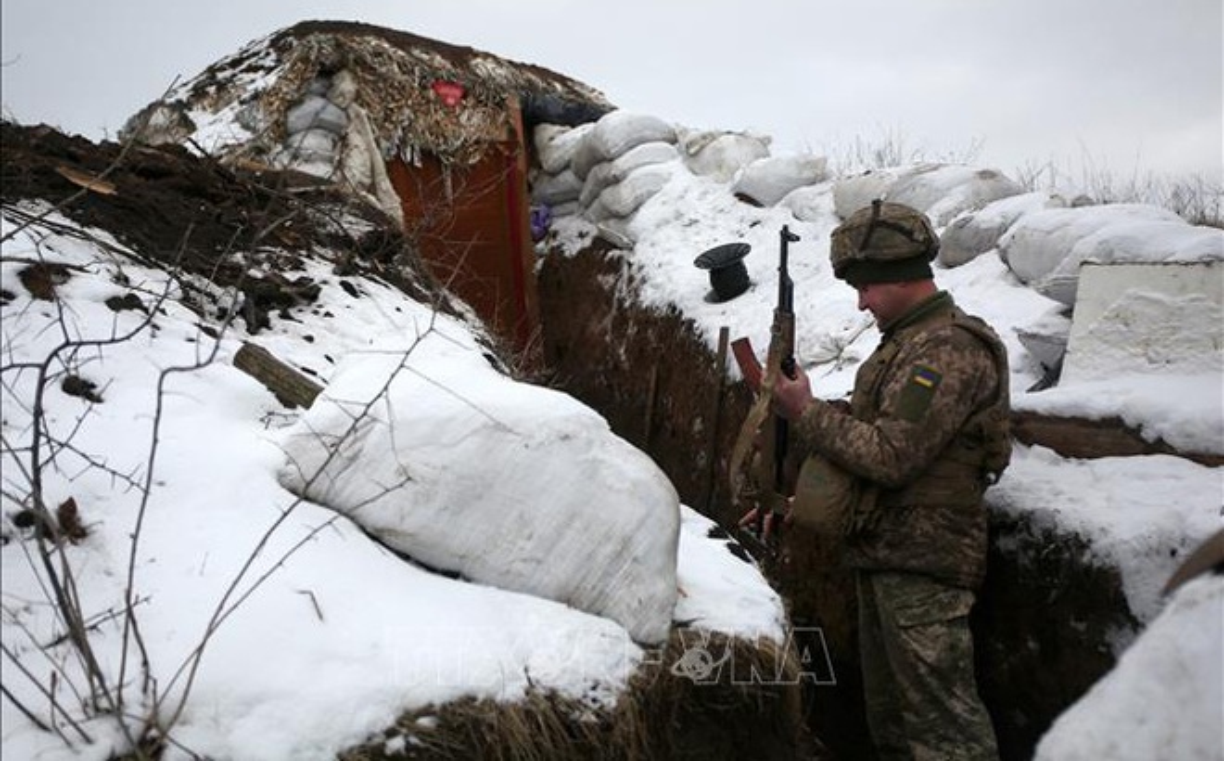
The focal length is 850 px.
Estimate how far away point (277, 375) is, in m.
2.514
